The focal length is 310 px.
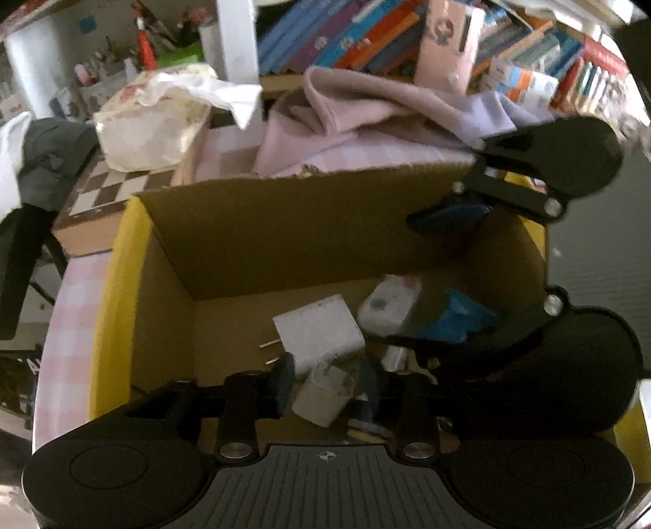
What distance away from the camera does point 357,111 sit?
0.331m

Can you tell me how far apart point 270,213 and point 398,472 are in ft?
0.499

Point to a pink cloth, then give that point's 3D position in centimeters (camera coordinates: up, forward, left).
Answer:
(361, 116), at (17.4, 33.7, -4.2)

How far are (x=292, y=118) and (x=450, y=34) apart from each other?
25.8 cm

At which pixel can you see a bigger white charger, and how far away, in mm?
[317, 332], 200 mm

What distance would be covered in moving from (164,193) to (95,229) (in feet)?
0.541

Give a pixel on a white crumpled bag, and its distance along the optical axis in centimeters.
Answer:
(152,121), 22.2 centimeters

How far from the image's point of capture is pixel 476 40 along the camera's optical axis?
0.331m

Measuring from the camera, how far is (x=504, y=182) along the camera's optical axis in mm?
124

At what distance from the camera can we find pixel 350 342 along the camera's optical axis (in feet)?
0.648

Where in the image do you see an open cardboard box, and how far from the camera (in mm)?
(294, 229), 192 mm

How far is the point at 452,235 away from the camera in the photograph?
22.0 centimetres

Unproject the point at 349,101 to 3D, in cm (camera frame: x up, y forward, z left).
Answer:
(19.4, 33.5, -2.8)

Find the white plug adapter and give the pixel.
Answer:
(324,397)

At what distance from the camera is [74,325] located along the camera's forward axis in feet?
0.722

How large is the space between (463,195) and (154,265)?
174 millimetres

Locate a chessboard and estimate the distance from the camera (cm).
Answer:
[102, 192], 25.6 cm

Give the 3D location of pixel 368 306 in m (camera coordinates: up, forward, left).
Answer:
(-0.029, 0.214, -0.030)

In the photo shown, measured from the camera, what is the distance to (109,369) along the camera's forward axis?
0.098 m

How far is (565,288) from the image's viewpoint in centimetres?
8.8

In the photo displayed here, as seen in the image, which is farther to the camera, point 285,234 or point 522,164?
point 285,234

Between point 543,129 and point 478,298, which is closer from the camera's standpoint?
point 543,129

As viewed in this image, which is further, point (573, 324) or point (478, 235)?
point (478, 235)
